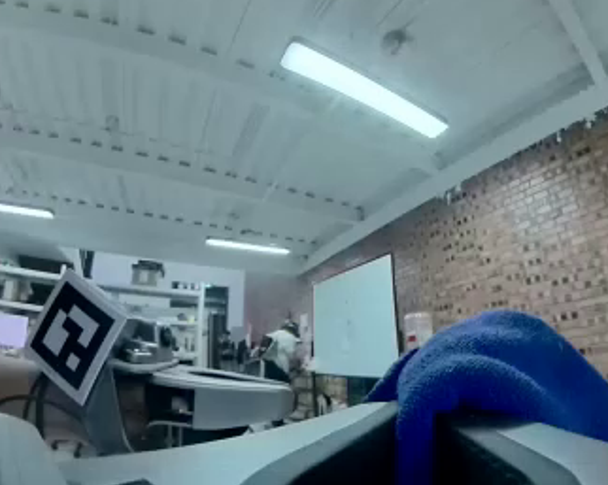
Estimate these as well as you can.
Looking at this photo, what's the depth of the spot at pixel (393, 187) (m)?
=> 3.956
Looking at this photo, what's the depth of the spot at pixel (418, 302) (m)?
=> 2.999
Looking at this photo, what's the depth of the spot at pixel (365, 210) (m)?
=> 4.712
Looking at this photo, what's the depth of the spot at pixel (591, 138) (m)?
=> 1.416
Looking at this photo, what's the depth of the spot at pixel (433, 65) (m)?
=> 2.045
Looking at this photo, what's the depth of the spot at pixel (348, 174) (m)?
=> 3.868
